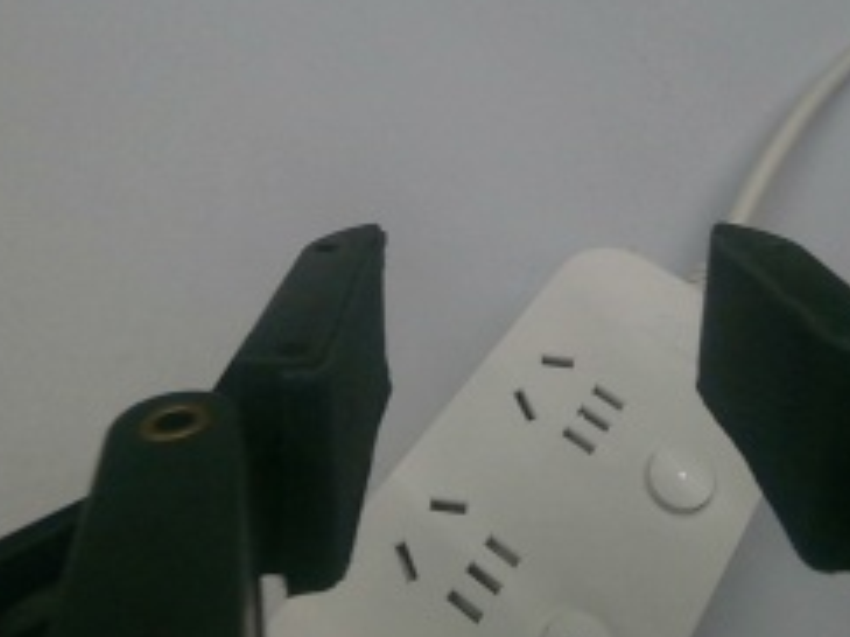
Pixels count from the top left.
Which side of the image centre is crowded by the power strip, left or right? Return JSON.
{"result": "right"}
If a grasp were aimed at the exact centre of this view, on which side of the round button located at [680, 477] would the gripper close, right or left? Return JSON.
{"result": "left"}
